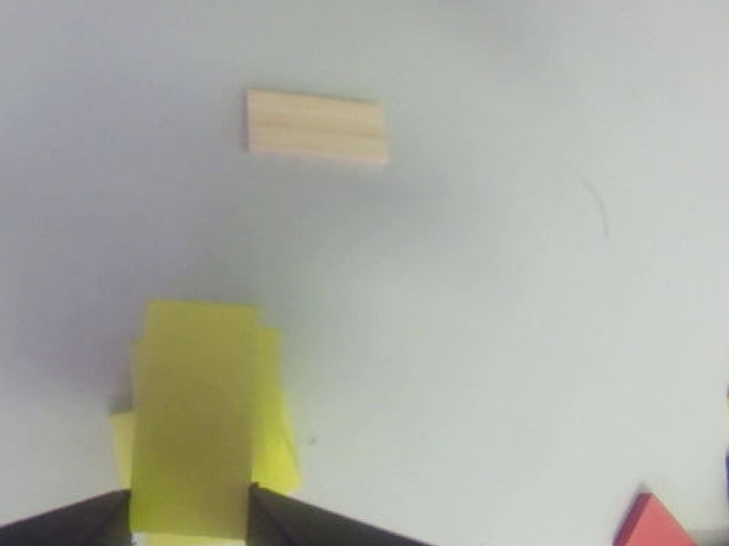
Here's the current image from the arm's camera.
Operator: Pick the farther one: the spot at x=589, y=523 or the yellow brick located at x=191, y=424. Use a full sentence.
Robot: Of the spot at x=589, y=523 and the yellow brick located at x=191, y=424, the one farther from the camera is the spot at x=589, y=523.
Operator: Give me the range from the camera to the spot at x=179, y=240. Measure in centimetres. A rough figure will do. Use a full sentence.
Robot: The spot at x=179, y=240 appears at a camera distance of 16 cm.
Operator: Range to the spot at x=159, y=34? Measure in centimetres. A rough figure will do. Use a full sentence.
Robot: The picture puts the spot at x=159, y=34 at a depth of 18 cm.
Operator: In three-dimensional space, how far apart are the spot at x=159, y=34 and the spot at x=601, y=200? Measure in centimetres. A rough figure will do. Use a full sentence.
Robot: The direct distance between the spot at x=159, y=34 and the spot at x=601, y=200 works out to 15 cm.
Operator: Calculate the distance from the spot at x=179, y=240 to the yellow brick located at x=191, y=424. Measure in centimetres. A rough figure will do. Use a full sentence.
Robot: The spot at x=179, y=240 and the yellow brick located at x=191, y=424 sit about 5 cm from each other.
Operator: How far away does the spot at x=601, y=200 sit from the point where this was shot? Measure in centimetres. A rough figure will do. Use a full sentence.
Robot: Relative to the camera, the spot at x=601, y=200 sits at a depth of 22 cm.
